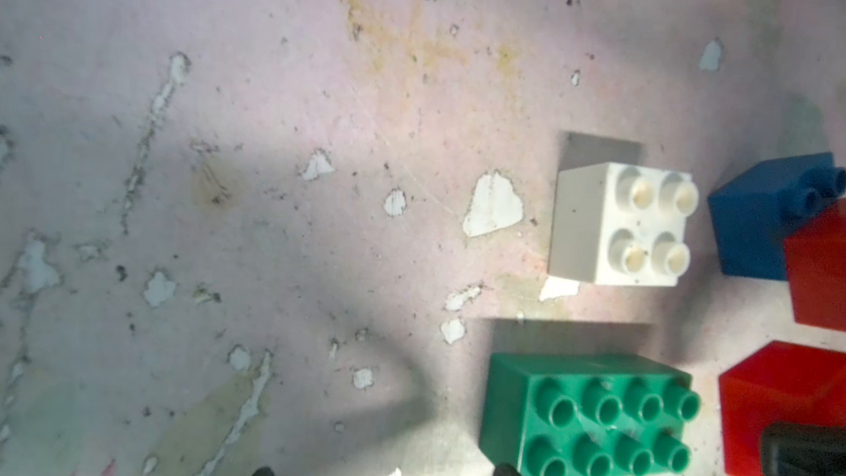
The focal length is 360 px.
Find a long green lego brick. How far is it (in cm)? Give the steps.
Pixel: (585, 419)
Endpoints: (483, 420), (689, 421)
Size in pixels = √((689 − 483)² + (421 − 420)²) = 206 px
True size ≈ 6.6 cm
Depth = focal length × true size ÷ size in pixels = 360 × 6.6 ÷ 206 = 11.5 cm
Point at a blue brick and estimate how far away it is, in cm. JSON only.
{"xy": [775, 198], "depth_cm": 11.7}
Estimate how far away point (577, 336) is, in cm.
12.4
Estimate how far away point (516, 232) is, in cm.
11.2
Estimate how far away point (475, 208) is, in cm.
10.7
